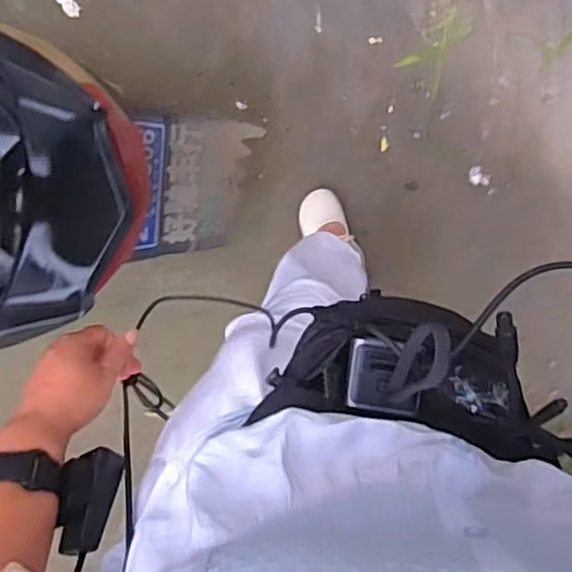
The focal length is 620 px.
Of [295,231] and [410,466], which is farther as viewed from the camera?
[295,231]

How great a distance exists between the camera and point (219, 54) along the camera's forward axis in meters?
1.303

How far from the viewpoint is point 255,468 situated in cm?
37.6

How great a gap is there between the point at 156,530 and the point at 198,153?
0.694 metres

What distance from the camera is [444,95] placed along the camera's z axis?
4.370 ft

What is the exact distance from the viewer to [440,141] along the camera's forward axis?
1.353 m

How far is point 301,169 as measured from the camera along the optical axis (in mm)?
1344

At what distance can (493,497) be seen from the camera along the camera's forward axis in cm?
37.5

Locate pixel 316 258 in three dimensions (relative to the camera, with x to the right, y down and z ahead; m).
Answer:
(0.058, -0.058, 1.155)

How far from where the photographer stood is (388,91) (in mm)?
1325

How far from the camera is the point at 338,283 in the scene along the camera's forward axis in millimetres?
1133

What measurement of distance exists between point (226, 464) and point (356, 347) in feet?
0.372

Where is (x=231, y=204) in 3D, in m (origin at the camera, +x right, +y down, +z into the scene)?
(-0.097, -0.155, 1.119)

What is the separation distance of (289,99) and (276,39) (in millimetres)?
135

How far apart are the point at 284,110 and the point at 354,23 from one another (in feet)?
0.812

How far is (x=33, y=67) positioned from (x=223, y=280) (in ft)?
2.761

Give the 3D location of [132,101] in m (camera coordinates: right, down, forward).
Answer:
(-0.328, -0.403, 1.303)

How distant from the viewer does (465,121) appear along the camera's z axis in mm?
1344

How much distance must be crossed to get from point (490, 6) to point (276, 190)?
62.5 centimetres
